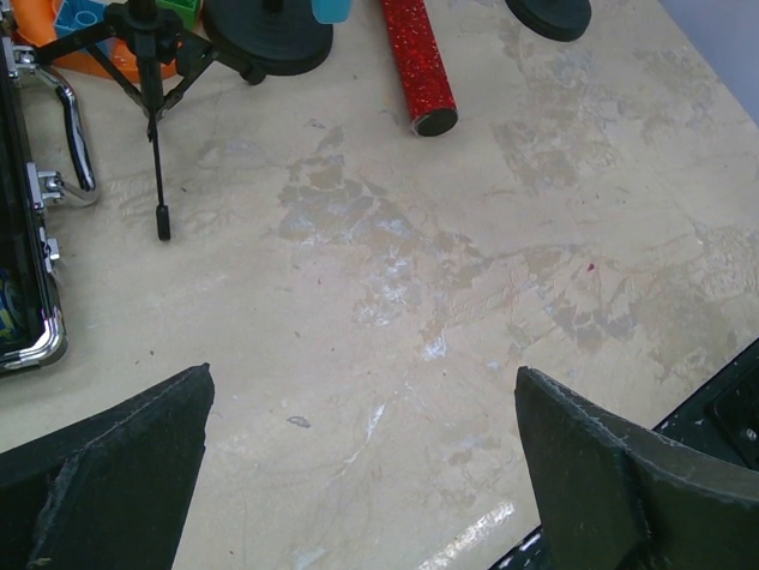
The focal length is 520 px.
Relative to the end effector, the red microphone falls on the right.
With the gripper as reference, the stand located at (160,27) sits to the left.
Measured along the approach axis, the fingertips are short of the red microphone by 38.8cm.
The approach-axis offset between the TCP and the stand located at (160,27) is 22.7cm.
